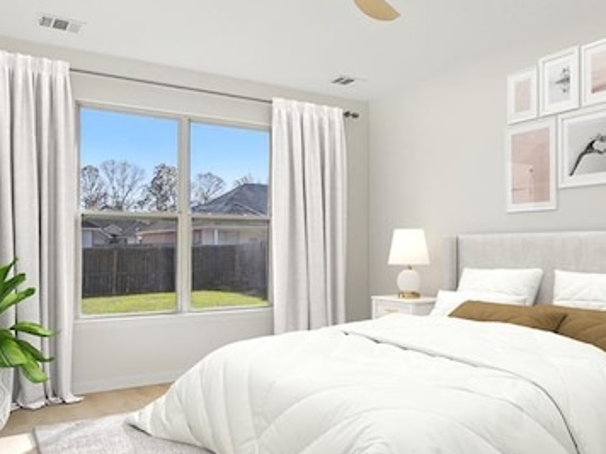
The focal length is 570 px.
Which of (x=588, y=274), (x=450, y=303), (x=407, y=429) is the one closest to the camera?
(x=407, y=429)

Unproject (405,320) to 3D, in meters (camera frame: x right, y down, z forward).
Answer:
(0.61, 0.55, 3.32)

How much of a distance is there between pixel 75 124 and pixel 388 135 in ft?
8.96

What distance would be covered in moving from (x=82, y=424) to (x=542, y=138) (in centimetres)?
356

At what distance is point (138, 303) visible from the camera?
482 centimetres

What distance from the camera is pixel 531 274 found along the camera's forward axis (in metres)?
3.69

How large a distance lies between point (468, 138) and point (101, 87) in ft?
9.57

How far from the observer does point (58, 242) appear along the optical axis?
427 cm

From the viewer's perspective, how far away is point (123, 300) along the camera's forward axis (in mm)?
4767

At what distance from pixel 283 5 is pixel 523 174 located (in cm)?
204

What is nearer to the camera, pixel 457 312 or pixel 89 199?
pixel 457 312

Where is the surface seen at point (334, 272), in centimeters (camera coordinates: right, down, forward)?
(31, 44, 540)

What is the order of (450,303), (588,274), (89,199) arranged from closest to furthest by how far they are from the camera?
(588,274), (450,303), (89,199)

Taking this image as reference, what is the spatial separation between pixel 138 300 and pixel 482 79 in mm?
3294

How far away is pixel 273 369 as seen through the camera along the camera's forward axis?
2524 mm

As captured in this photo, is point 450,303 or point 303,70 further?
point 303,70

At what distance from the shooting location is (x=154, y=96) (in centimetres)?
480

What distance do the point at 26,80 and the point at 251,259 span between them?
2.26 m

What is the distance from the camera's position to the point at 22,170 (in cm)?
416

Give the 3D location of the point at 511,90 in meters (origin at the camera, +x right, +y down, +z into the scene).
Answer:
(1.55, -1.01, 4.13)

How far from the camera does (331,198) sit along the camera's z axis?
5459 millimetres

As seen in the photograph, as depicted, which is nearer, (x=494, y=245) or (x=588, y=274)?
(x=588, y=274)

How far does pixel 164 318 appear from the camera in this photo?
4.82 m
